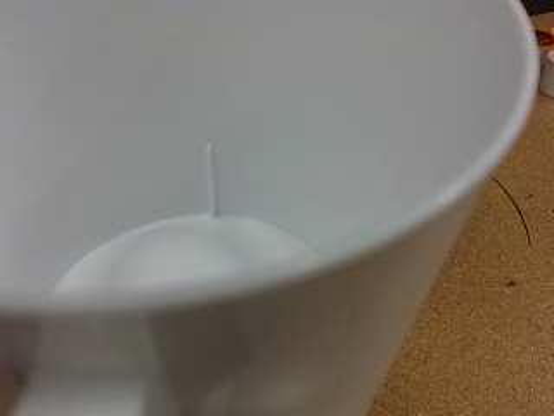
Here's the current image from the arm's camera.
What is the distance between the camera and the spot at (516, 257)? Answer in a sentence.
Relative to the camera, the spot at (516, 257) sits at a depth of 44.9 cm.
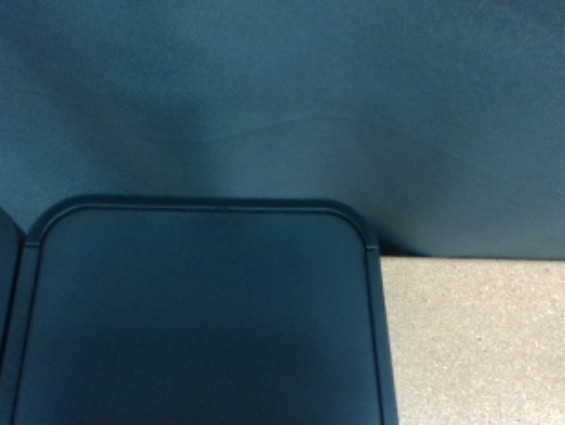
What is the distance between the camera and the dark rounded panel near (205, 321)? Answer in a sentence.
Relative to the camera, the dark rounded panel near (205, 321) sits at a depth of 18.0 cm.
